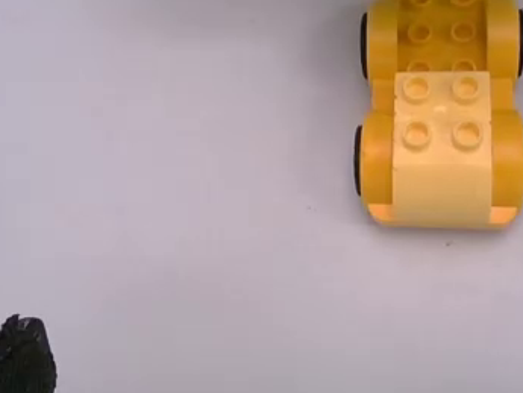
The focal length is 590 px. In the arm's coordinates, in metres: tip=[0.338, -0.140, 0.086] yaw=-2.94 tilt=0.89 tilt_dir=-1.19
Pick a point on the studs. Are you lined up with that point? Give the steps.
Studs: at (461, 35)
Going straight down, the gripper lands at: (414, 373)
Error right in the image ~ 0.027 m
Error up in the image ~ 0.117 m
Image right, in the arm's axes = (cos(yaw), sin(yaw)) = (cos(-2.94), sin(-2.94)) = (-0.980, -0.200)
Image up, in the arm's axes = (-sin(yaw), cos(yaw)) = (0.200, -0.980)
Move = error right * image right + error up * image up = 0.027 * (-0.980, -0.200) + 0.117 * (0.200, -0.980) = (-0.003, -0.120) m
Goal = tip + move = (0.338, -0.140) + (-0.003, -0.120) = (0.335, -0.260) m
Length of the move = sqrt((-0.003)**2 + (-0.120)**2) = 0.120 m
Lined up (within 0.02 m)? 0.120 >= 0.02, so no
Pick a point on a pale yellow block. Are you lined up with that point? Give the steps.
Pale yellow block: at (443, 178)
Going straight down, the gripper lands at: (414, 373)
Error right in the image ~ 0.016 m
Error up in the image ~ 0.058 m
Image right, in the arm's axes = (cos(yaw), sin(yaw)) = (cos(-2.94), sin(-2.94)) = (-0.980, -0.200)
Image up, in the arm's axes = (-sin(yaw), cos(yaw)) = (0.200, -0.980)
Move = error right * image right + error up * image up = 0.016 * (-0.980, -0.200) + 0.058 * (0.200, -0.980) = (-0.004, -0.060) m
Goal = tip + move = (0.338, -0.140) + (-0.004, -0.060) = (0.334, -0.200) m
Length of the move = sqrt((-0.004)**2 + (-0.060)**2) = 0.060 m
Lined up (within 0.02 m)? 0.060 >= 0.02, so no
